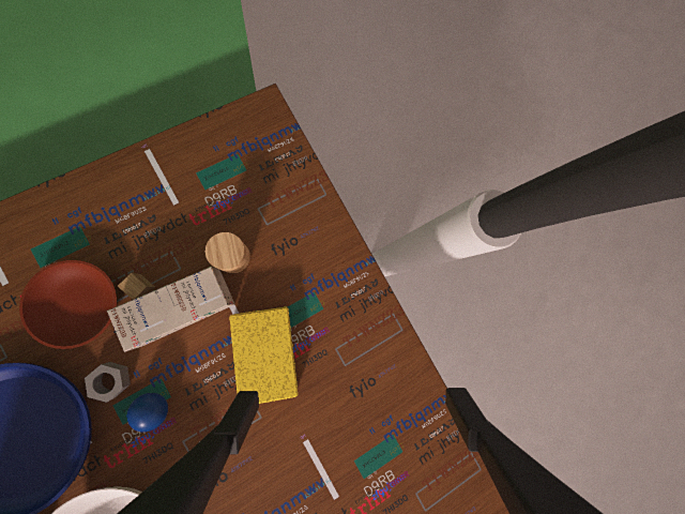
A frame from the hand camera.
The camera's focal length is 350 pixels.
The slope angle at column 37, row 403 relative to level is 0 deg.
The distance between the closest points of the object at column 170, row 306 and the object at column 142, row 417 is 0.056 meters.
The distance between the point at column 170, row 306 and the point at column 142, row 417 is 0.127 meters.
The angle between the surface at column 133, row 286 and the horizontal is 0 deg.
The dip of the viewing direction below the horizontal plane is 79 deg.
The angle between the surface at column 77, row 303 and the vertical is 90 deg.
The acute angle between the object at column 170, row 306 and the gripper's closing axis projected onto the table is 24 deg.
